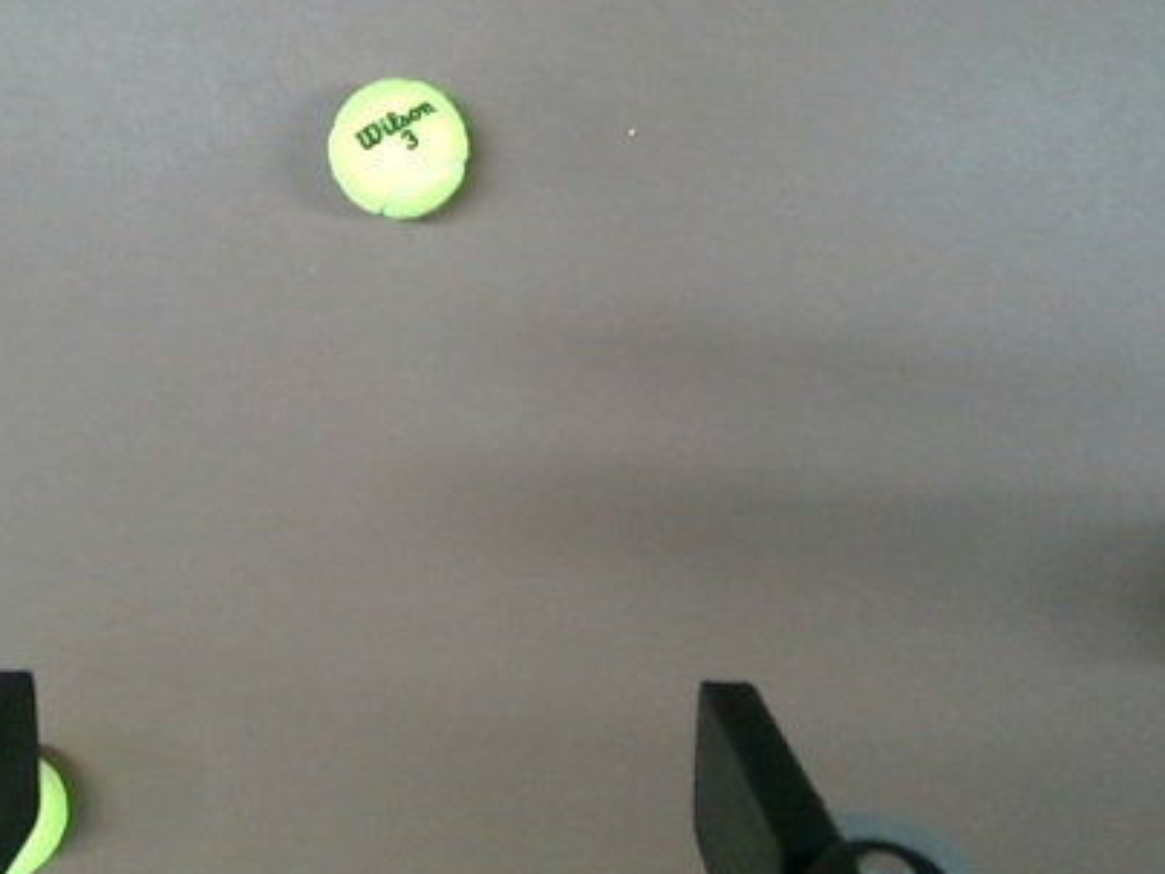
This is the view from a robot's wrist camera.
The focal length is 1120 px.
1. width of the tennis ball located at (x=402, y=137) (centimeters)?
About 6.7 cm.
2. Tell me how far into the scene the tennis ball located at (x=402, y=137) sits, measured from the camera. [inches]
I'd say 20.8 in.
